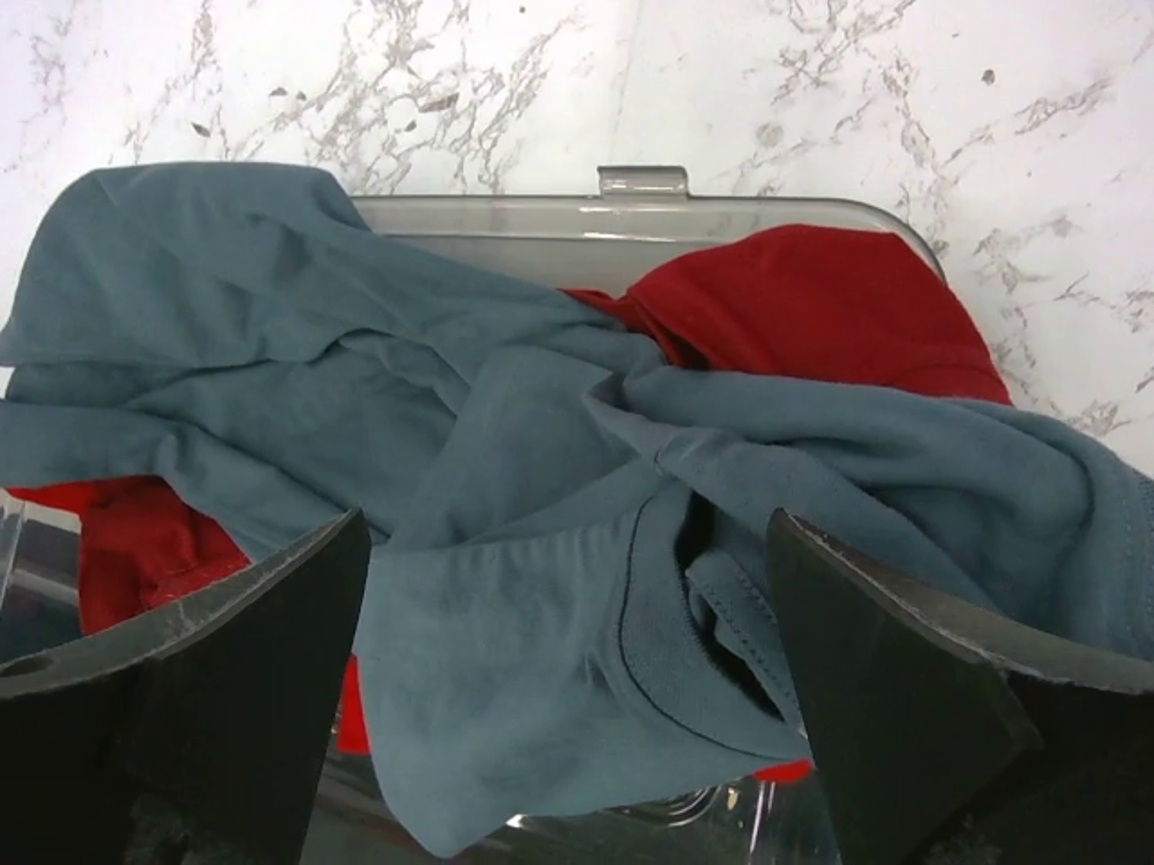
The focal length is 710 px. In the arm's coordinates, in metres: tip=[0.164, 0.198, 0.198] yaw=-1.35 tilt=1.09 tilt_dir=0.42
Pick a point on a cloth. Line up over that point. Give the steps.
Cloth: at (619, 541)
Spot straight below the gripper: (629, 540)
Error right in the picture ≈ -0.005 m
Error up in the picture ≈ 0.000 m
Picture right, in the arm's axes = (cos(yaw), sin(yaw)) = (cos(-1.35), sin(-1.35)) = (0.219, -0.976)
Picture up, in the arm's axes = (-sin(yaw), cos(yaw)) = (0.976, 0.219)
Move = error right × picture right + error up × picture up = -0.005 × (0.219, -0.976) + 0.000 × (0.976, 0.219) = (-0.001, 0.005) m
New position = tip + move = (0.164, 0.198) + (-0.001, 0.005) = (0.163, 0.203) m
Length of the move = √((-0.001)² + 0.005²) = 0.005 m
Lined up to begin with (within 0.02 m)? 0.005 < 0.02, so yes
